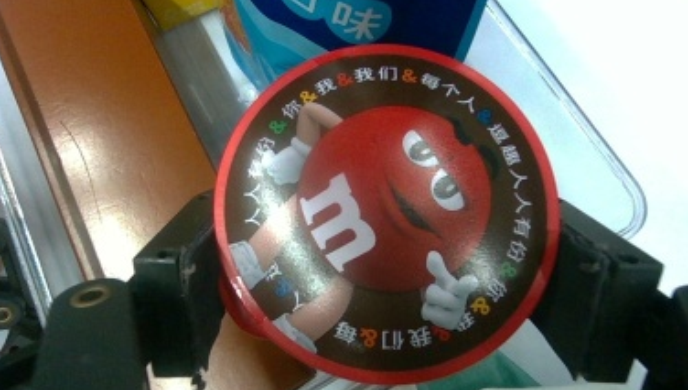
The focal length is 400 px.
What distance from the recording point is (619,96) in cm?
21.1

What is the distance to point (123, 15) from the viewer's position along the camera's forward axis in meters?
0.14

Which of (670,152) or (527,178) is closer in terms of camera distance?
(527,178)

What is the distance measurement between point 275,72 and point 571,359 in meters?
0.11

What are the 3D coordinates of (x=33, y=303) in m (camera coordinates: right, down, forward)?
(-0.102, 0.036, 0.127)

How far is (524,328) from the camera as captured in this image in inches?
7.01

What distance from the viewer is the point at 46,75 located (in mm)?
130

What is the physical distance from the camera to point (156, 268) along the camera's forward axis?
0.07m

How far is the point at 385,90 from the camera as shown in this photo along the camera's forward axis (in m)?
0.08

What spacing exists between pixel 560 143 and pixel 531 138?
0.472ft

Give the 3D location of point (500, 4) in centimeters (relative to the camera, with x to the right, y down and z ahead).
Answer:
(8.7, -10.6, 22.3)

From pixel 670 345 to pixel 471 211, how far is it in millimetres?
36

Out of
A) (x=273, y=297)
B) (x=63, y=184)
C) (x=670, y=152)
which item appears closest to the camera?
(x=273, y=297)

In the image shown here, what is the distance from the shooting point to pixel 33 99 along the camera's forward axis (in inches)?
5.00

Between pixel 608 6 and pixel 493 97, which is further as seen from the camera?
pixel 608 6

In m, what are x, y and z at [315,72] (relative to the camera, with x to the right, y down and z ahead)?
(-0.006, -0.024, 0.078)

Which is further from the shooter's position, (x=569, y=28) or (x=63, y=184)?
(x=569, y=28)

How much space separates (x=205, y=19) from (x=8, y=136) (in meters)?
0.11

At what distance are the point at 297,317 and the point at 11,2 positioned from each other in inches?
6.11

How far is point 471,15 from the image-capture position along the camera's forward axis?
0.08m

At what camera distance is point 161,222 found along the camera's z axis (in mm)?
120

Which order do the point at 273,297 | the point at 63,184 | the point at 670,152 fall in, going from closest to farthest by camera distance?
the point at 273,297
the point at 63,184
the point at 670,152

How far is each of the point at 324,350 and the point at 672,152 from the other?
0.22m
